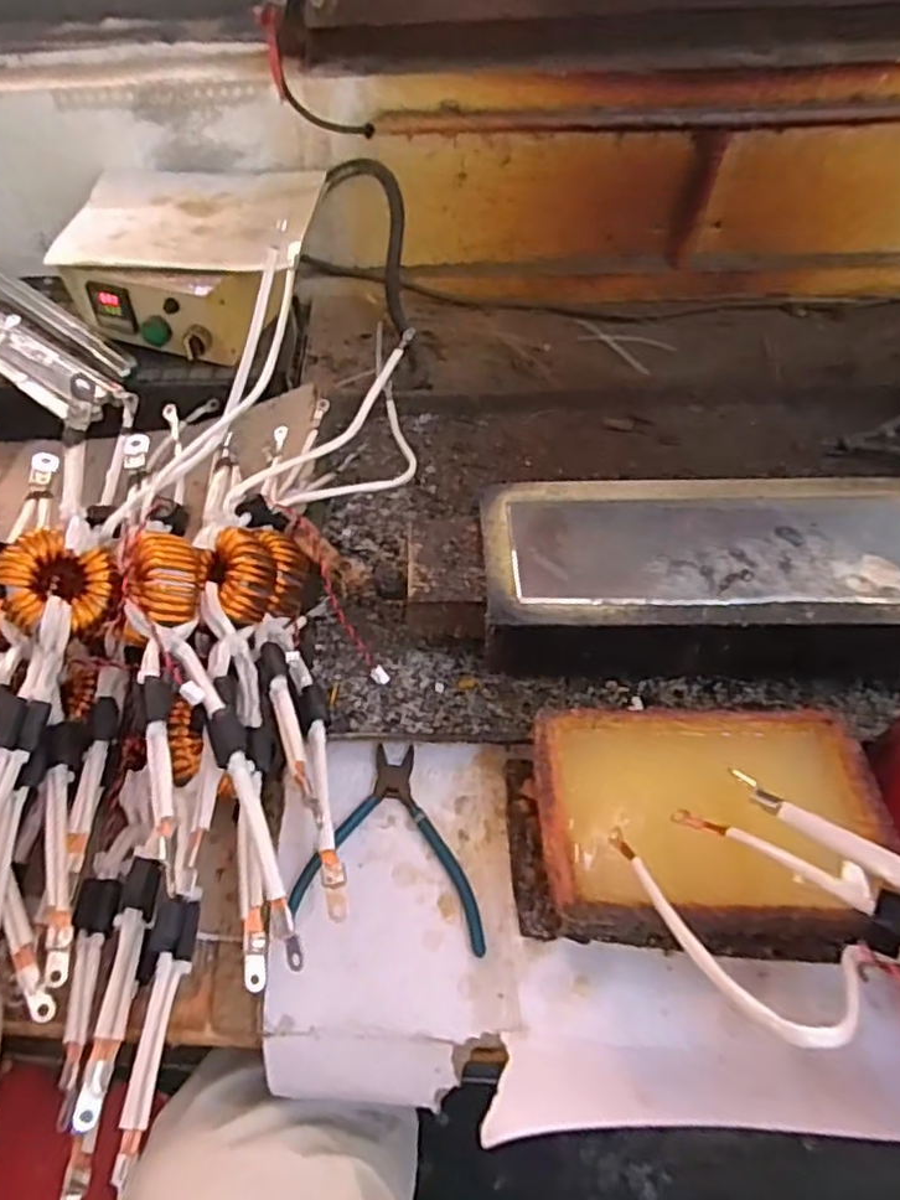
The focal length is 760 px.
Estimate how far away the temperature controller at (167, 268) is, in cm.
82.3
